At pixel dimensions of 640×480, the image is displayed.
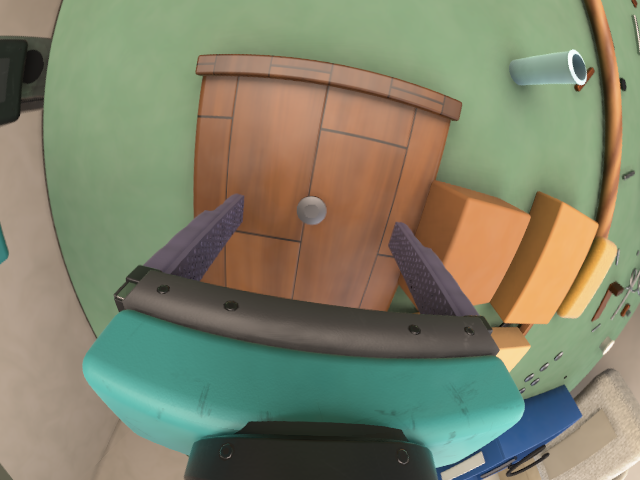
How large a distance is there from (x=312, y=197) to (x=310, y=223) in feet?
0.09

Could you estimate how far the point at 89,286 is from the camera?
0.33 m

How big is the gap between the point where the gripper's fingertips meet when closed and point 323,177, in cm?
4.3

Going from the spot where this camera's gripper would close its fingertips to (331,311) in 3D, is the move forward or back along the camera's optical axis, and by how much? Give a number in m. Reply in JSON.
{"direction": "back", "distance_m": 0.131}

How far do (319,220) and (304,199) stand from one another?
0.03m

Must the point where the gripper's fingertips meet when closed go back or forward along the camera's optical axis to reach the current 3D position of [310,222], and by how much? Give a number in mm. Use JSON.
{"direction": "forward", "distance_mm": 30}

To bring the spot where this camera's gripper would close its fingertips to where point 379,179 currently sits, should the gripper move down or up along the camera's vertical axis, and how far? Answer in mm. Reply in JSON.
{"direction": "up", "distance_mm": 40}

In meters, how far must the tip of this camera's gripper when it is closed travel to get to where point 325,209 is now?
0.03

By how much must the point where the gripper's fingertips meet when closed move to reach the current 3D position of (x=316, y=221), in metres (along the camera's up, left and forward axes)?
(0.002, 0.002, 0.029)

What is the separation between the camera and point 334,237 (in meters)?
0.25

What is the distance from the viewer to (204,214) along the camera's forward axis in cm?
14.9

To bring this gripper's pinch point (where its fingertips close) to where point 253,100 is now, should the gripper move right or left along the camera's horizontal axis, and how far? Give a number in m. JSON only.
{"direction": "left", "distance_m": 0.057}

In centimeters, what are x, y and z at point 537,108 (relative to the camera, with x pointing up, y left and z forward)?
(16.3, -26.9, 19.5)

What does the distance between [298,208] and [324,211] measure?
0.080 feet

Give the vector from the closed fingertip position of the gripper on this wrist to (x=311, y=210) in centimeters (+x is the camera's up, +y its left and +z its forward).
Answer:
(1.1, 0.7, 2.4)

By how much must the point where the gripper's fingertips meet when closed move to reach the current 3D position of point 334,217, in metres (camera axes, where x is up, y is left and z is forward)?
(0.006, -0.015, 0.031)

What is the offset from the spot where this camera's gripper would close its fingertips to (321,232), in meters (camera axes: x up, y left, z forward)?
(-0.009, -0.002, 0.038)

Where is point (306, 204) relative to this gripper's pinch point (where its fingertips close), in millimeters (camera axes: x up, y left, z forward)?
(17, 12, 21)

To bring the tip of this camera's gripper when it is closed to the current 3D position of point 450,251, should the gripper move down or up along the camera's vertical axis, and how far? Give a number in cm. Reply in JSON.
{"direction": "down", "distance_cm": 2.6}

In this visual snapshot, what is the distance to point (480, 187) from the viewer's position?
0.24m
